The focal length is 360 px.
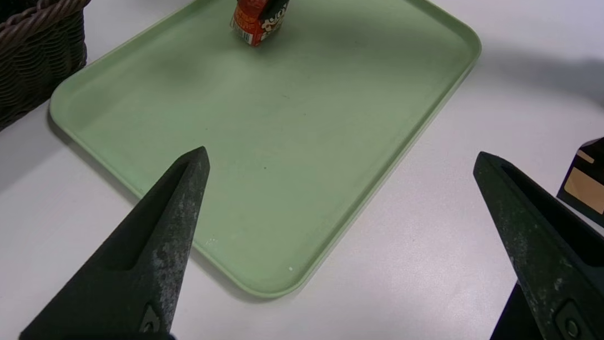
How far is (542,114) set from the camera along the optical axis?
1.237ft

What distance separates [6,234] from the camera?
10.79 inches

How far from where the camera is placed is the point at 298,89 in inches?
14.07

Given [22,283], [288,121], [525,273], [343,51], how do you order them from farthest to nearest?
[343,51]
[288,121]
[22,283]
[525,273]

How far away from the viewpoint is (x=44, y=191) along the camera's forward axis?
0.955 feet

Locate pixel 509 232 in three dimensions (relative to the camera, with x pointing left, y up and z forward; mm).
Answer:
(-58, -17, 97)

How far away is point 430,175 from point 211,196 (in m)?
0.198

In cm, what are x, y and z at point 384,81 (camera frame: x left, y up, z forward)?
(-8.7, 9.2, 37.3)

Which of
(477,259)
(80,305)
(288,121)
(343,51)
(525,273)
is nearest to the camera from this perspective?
(80,305)

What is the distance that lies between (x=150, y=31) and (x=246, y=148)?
159 millimetres

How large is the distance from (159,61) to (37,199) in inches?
6.39

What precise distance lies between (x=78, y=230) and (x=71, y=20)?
156 millimetres

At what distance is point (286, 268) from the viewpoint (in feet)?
0.918

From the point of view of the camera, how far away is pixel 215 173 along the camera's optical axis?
0.310 metres

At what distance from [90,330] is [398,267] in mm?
260

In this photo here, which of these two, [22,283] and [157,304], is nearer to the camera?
[157,304]

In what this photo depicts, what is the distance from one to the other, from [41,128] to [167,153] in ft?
0.364

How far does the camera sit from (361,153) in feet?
1.091

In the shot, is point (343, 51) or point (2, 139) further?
point (343, 51)

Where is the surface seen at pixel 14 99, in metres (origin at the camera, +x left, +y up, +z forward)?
(0.229, 0.056, 0.292)

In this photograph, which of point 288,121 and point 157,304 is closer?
point 157,304

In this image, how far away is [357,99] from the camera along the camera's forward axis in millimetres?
359

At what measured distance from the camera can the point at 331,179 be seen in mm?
317
